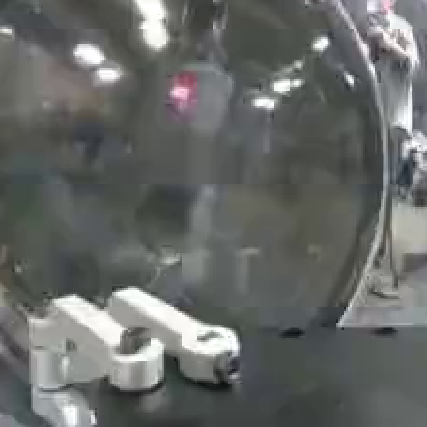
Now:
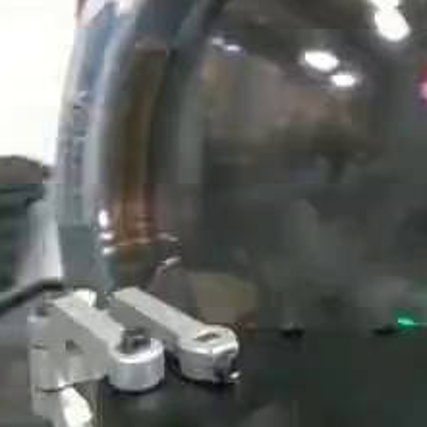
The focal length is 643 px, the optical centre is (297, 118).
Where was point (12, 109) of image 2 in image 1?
out of view
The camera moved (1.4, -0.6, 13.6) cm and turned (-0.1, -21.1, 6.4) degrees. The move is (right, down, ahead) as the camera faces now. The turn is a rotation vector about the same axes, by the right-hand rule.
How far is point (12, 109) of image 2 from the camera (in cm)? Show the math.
In image 1: out of view, so can't triangulate
Depth by eye ≈ 184.0 cm
